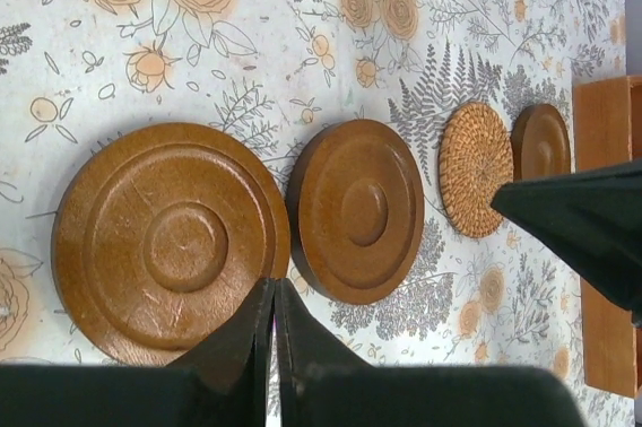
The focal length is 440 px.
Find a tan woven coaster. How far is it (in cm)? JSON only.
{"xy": [475, 158], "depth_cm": 33.8}
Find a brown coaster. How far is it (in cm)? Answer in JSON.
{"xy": [171, 226], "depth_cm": 19.1}
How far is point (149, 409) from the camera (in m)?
0.031
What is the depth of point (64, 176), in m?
0.171
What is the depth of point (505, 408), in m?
0.032
